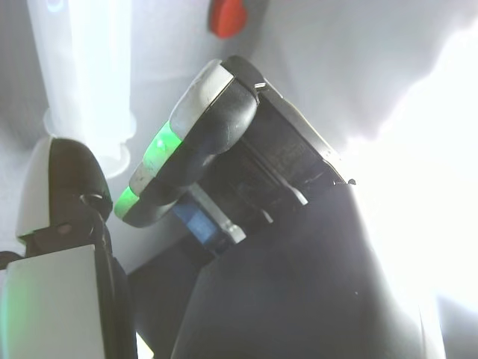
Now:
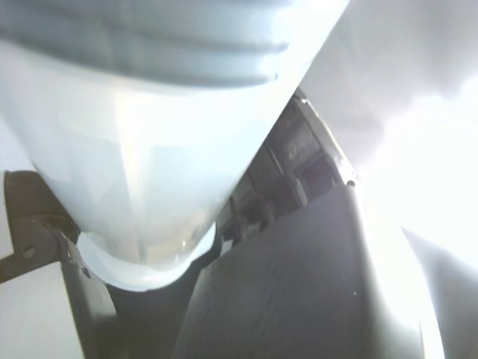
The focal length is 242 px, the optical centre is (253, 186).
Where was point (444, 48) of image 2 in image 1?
[360, 99]
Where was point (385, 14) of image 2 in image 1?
[318, 77]
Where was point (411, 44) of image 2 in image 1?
[338, 96]
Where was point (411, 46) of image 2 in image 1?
[338, 98]
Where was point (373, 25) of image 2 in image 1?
[312, 84]
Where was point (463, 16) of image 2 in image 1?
[367, 78]
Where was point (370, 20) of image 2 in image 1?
[309, 81]
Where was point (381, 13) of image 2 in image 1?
[315, 77]
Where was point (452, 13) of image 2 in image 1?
[360, 76]
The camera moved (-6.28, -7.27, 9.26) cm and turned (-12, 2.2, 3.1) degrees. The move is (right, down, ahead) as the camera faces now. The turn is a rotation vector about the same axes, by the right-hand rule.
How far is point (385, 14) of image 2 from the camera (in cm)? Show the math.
In image 1: (318, 77)
Lens distortion: small
Without the rotation = (318, 77) rotated by (12, -2.2, -3.1) degrees = (308, 6)
Disparity in x = 308 - 385 = -77 px
Pixels from centre = 308 - 253 = 55 px
Depth = (focal length × move right - pixels from centre × move ahead) / disparity = (242 × (-6.28) - 55 × 9.26) / (-77) = (-1519.76 - 509.3) / (-77) = -2029.06 / (-77) = 26.4 cm
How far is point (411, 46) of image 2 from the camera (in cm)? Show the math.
In image 1: (338, 98)
Lens distortion: small
Without the rotation = (338, 98) rotated by (12, -2.2, -3.1) degrees = (330, 32)
Disparity in x = 330 - 411 = -81 px
Pixels from centre = 330 - 253 = 77 px
Depth = (focal length × move right - pixels from centre × move ahead) / disparity = (242 × (-6.28) - 77 × 9.26) / (-81) = (-1519.76 - 713.02) / (-81) = -2232.78 / (-81) = 27.6 cm
